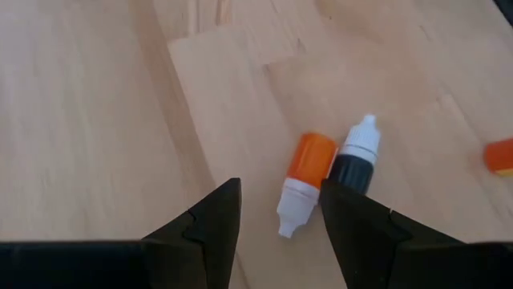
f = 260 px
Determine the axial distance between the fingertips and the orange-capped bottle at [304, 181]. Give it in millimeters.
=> approximately 13 millimeters
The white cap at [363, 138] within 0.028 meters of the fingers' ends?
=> nope
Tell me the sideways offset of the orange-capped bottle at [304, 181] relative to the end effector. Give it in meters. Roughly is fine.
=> right 0.01 meters
